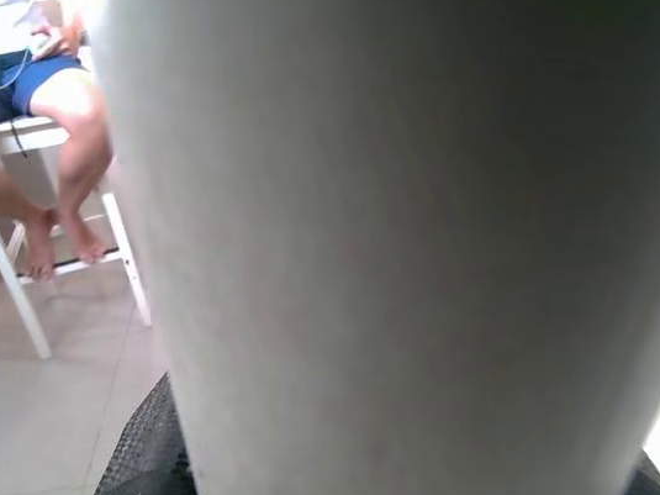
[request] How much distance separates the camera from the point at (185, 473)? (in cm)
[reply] ~6.6 centimetres.
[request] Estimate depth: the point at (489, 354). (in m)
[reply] ~0.051 metres.
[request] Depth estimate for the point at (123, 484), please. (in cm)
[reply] ~6.3 centimetres.
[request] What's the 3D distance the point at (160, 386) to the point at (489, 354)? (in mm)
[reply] ~50 millimetres.
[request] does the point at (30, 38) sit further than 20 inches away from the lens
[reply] Yes.
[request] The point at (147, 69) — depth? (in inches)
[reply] ~1.9 inches.
